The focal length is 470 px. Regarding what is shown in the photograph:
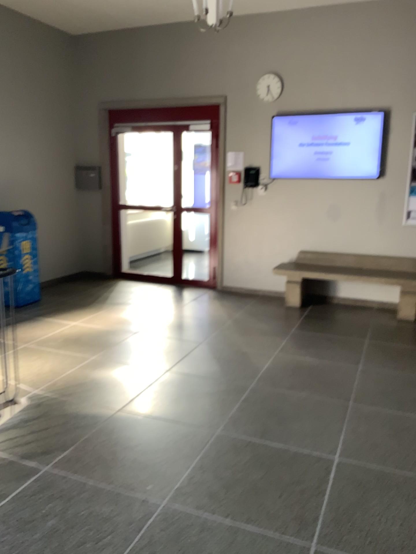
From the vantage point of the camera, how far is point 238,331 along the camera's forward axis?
460cm

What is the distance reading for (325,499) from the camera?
2197 millimetres

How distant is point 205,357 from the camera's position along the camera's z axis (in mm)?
3930

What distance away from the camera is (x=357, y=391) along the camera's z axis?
333cm

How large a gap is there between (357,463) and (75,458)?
1503 millimetres

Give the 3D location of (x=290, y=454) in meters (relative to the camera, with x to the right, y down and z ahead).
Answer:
(0.45, 0.98, 2.56)

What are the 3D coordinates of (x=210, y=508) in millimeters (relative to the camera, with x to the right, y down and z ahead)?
(6, 1064, 2131)

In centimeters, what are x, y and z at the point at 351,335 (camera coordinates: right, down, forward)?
(138, 59, 455)

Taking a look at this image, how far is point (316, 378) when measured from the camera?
355 cm

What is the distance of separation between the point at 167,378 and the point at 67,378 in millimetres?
737

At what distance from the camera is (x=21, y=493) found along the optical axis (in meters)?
2.23

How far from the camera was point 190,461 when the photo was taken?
8.18 feet

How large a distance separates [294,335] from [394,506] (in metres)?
2.39

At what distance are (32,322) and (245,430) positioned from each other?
2.75 meters

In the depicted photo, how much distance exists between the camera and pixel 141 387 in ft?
11.0

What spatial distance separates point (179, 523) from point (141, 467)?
0.47 metres

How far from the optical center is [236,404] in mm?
3113
